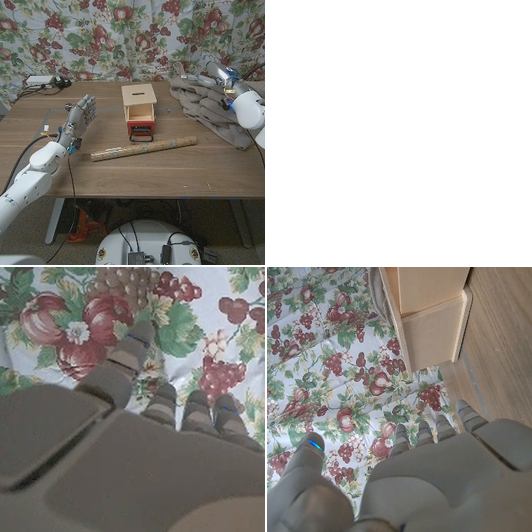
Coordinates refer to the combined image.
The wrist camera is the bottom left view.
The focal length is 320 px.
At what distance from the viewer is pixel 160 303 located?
49.5 cm

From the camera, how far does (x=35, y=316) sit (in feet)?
1.698

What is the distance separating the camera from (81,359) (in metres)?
0.543

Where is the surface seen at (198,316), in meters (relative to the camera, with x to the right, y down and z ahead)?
(0.098, -0.121, 0.506)

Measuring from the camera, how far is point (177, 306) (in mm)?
493

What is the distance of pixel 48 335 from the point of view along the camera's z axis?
0.525 m

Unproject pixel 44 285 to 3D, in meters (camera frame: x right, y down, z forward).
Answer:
(-0.113, -0.149, 0.514)

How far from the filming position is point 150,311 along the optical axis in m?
0.509

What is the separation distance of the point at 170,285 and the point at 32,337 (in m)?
0.196

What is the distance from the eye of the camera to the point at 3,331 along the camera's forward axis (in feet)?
1.660

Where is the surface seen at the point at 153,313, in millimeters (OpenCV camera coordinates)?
(30, -120, 505)

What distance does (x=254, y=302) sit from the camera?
510 mm

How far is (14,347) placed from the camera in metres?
0.514
